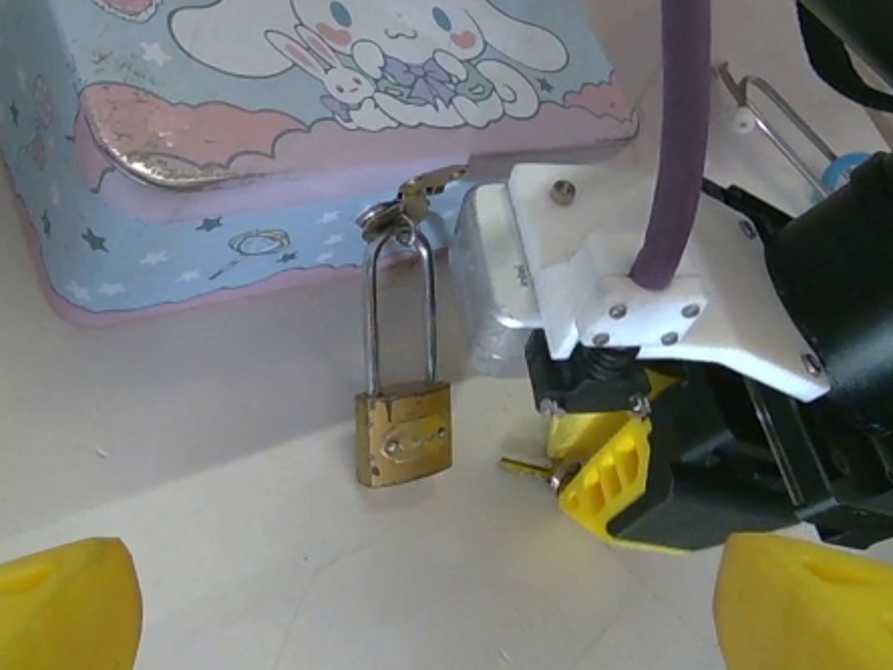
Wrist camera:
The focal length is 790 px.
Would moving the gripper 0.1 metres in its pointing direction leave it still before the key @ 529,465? yes
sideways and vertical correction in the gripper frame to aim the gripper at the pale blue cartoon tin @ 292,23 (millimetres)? left 32 millimetres, up 46 millimetres
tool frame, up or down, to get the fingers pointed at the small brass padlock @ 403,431 down
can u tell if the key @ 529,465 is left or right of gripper right
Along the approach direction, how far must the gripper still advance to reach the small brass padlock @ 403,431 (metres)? 0.114 metres
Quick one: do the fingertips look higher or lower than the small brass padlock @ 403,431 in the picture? lower
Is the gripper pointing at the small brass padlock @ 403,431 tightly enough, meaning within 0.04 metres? no
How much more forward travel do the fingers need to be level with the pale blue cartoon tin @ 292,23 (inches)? 5.1 inches
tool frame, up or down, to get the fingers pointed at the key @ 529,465 down
